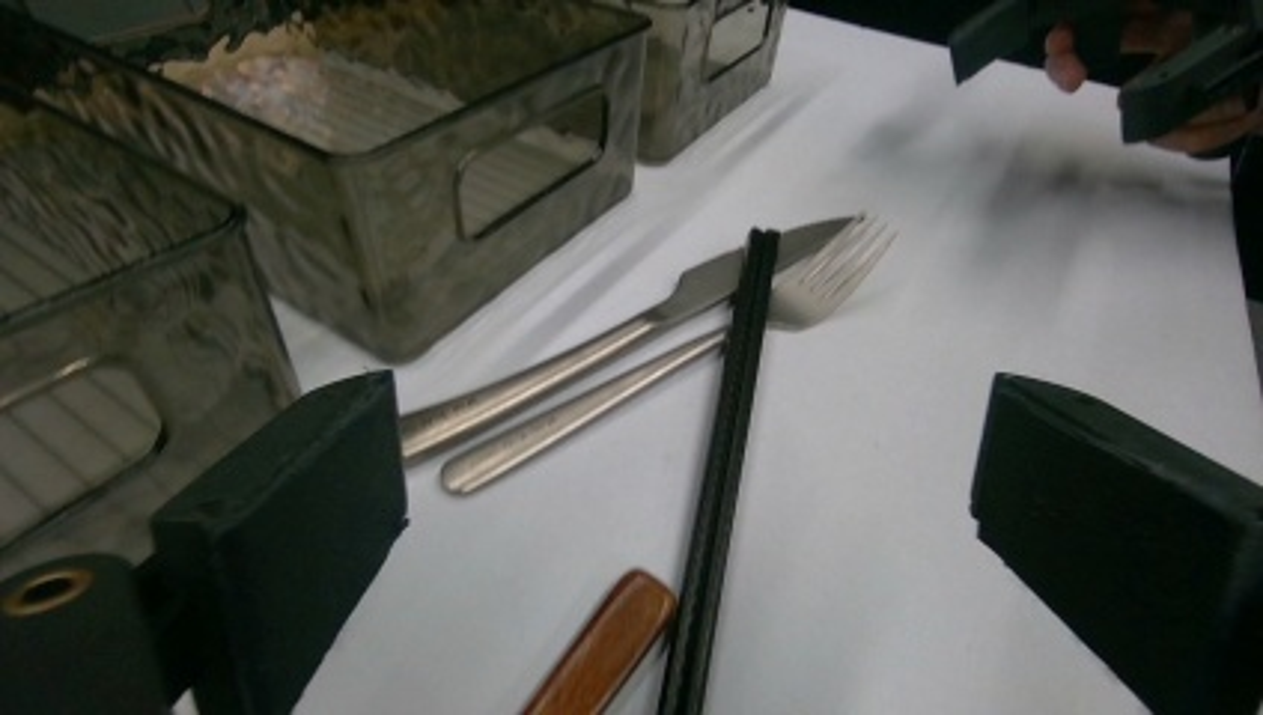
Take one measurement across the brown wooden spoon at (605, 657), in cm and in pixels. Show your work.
Real span ≈ 1.4 cm
Edge pixels: (579, 638), (629, 675)
Span in pixels = √((629 - 579)² + (675 - 638)²) = 62 px
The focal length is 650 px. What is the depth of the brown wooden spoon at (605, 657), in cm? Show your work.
Distance from the camera = focal length × real span / span in pixels = 650 × 1.4 / 62 = 14.7 cm
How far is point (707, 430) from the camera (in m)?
0.210
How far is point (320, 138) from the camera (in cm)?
32.0
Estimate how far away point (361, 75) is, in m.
0.370
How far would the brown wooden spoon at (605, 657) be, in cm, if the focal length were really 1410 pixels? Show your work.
Distance from the camera = focal length × real span / span in pixels = 1410 × 1.4 / 62 = 31.8 cm
